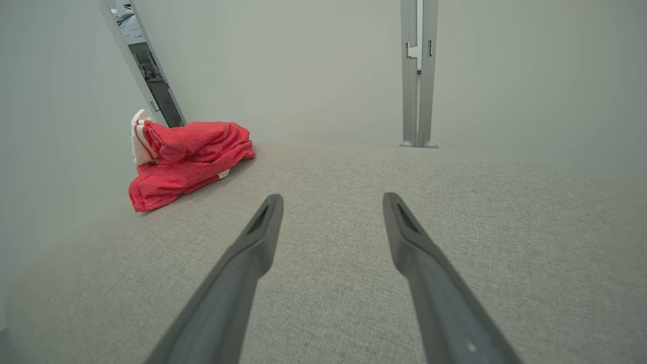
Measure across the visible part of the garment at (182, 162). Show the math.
Real span ~ 17.1 cm
Edges: (133, 160), (235, 165)
Span in the image = sqrt((235 - 133)**2 + (165 - 160)**2) = 102 px
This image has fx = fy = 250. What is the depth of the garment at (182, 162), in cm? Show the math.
Depth = focal length * real span / span in the image = 250 * 17.1 / 102 = 41.9 cm
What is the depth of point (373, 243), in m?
0.25
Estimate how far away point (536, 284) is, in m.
0.18
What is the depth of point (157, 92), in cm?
104.4
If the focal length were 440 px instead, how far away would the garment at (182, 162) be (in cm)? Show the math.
Depth = focal length * real span / span in the image = 440 * 17.1 / 102 = 73.8 cm
